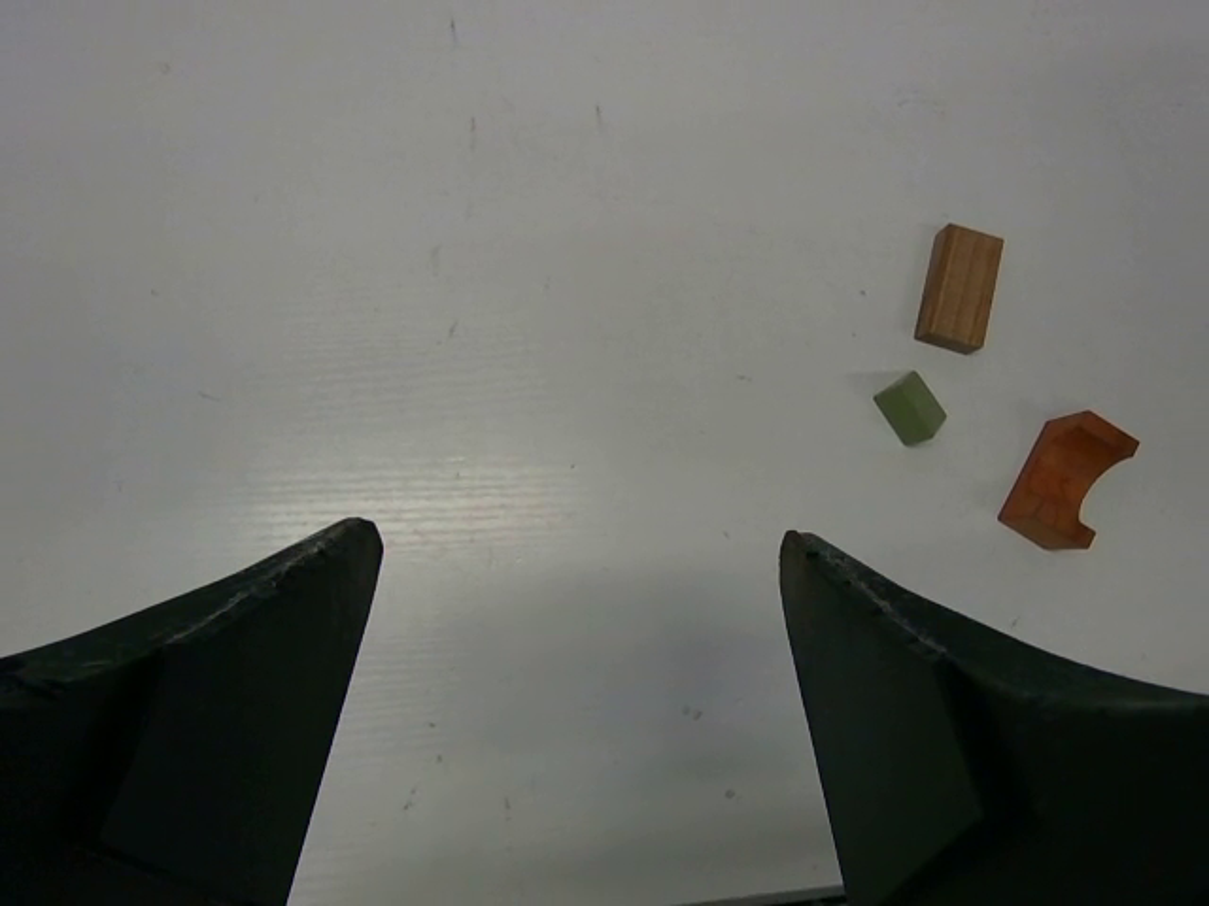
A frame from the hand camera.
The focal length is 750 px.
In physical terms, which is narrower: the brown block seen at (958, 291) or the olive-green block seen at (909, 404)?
olive-green block
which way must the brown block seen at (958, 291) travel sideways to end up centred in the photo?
left
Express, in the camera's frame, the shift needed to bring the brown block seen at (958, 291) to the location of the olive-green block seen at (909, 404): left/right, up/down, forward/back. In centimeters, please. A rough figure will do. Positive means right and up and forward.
[-3, -6, -1]
